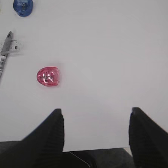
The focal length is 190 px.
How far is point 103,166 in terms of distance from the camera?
1117 mm

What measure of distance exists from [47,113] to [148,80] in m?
0.209

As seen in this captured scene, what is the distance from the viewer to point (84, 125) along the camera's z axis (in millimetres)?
361

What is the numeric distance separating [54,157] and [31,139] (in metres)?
0.022

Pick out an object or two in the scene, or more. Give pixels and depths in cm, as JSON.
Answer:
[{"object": "pink sharpener", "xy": [47, 77], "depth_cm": 36.6}]

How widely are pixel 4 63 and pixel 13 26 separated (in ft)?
0.278

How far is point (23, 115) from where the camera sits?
373mm

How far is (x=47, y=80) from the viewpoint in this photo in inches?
14.37

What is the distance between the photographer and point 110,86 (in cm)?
36.9

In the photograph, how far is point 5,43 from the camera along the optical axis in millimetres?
391

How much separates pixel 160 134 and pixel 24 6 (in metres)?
0.398

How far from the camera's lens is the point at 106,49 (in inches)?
15.08

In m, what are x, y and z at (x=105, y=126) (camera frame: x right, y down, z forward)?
(0.041, 0.081, 0.357)

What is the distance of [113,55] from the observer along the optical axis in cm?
37.9

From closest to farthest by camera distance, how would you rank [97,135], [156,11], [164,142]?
[164,142]
[97,135]
[156,11]

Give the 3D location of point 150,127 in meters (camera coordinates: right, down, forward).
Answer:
(0.032, 0.021, 0.090)

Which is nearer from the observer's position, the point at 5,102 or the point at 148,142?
the point at 148,142

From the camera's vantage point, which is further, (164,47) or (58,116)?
(164,47)
